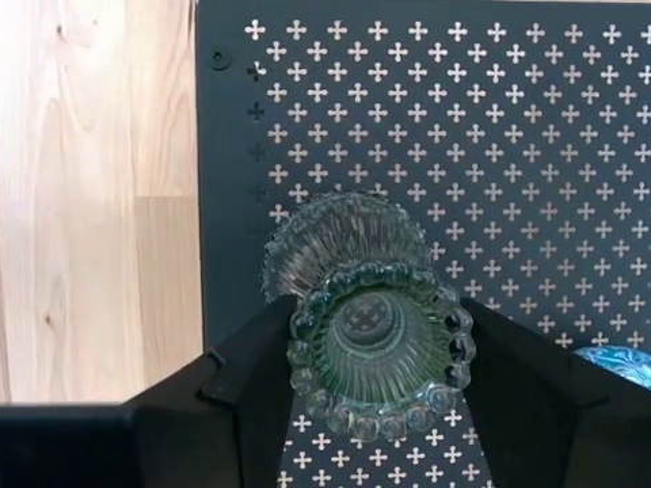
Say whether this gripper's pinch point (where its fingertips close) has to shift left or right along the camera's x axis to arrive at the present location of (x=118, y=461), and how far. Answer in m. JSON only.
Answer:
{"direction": "left", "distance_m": 0.030}

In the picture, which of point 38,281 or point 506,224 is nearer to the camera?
point 506,224

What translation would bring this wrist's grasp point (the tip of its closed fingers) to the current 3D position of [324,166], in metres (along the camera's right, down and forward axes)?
(-0.014, -0.050, 0.066)

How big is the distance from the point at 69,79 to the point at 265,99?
20.7 cm

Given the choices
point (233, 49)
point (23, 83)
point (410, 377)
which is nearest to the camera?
point (410, 377)

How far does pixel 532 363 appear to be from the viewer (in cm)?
7.0

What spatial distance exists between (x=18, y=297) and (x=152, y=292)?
0.093 m

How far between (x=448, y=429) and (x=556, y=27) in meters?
0.172

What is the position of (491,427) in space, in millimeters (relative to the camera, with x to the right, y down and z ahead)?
(32, 36, 84)

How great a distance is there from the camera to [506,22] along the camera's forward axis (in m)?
0.174

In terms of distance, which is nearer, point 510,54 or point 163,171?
point 510,54

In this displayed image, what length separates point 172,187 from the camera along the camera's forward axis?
0.310 m

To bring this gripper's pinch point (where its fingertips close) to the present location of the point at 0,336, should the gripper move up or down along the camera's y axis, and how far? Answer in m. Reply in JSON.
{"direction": "down", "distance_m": 0.047}

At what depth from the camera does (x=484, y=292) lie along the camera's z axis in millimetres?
180

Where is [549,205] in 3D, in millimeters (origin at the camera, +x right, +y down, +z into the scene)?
(93, -16, 179)

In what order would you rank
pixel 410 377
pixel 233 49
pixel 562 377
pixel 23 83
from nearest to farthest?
pixel 562 377 → pixel 410 377 → pixel 233 49 → pixel 23 83

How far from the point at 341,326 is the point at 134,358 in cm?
26.8

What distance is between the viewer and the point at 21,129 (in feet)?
0.999

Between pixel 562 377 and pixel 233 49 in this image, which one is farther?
pixel 233 49

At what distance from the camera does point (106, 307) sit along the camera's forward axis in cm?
31.4

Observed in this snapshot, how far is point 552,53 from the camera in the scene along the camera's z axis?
0.576 feet

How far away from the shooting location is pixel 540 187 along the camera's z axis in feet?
0.585

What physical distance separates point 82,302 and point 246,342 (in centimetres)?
28.5

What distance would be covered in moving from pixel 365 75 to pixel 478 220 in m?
0.074

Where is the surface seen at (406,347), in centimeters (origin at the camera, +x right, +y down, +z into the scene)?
(1.8, 2.3, 9.7)

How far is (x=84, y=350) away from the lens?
31.6cm

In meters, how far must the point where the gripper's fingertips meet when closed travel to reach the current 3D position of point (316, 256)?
0.026
